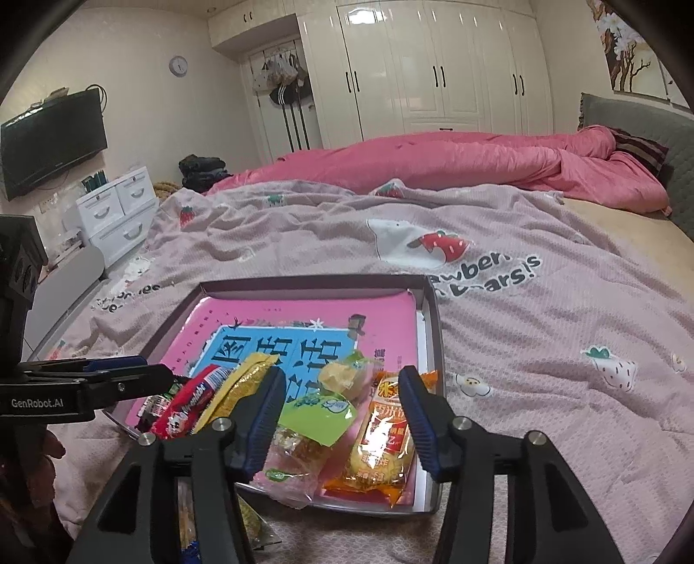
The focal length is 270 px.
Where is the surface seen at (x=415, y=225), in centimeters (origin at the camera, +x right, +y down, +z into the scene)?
(10.1, -11.0, 35.5)

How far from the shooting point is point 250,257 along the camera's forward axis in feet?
1.403

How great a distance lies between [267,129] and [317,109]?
3.398 feet

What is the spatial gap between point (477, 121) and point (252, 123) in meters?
2.601

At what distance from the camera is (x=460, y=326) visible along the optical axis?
24.1 centimetres

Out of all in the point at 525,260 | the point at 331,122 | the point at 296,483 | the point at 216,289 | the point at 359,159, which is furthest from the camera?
the point at 331,122

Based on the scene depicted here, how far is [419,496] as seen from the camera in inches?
4.60

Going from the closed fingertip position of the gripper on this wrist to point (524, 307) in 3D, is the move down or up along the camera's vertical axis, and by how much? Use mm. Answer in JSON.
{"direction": "up", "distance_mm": 33}

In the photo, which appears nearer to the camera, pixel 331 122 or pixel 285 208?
pixel 285 208

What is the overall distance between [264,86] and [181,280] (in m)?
3.251

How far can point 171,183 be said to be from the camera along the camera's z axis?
138.5 centimetres

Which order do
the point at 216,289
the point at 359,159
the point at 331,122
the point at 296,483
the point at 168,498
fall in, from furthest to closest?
the point at 331,122 > the point at 359,159 > the point at 216,289 > the point at 296,483 > the point at 168,498

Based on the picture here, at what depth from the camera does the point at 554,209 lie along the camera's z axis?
1.132 feet

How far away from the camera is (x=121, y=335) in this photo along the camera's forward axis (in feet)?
0.981

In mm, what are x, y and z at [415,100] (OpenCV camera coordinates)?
(646, -1841, 1834)

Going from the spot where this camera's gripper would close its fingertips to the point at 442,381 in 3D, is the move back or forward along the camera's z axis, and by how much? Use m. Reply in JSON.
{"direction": "forward", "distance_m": 0.038}

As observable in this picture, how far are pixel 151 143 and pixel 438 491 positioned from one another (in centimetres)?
237.5

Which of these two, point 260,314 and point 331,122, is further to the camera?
point 331,122

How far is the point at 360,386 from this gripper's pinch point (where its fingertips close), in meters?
0.057

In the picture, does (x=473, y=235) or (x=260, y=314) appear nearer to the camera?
(x=260, y=314)

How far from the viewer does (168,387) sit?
137mm

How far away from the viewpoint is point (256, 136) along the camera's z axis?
2.778 m

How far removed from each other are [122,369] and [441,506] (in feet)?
0.674

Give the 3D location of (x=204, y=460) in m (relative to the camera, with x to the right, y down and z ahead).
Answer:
(-0.039, 0.044, 0.057)

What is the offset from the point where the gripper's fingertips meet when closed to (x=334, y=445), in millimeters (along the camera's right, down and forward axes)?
(-7, 54, 24)

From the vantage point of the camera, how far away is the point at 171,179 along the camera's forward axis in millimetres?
1663

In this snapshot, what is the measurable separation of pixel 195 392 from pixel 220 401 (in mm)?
24
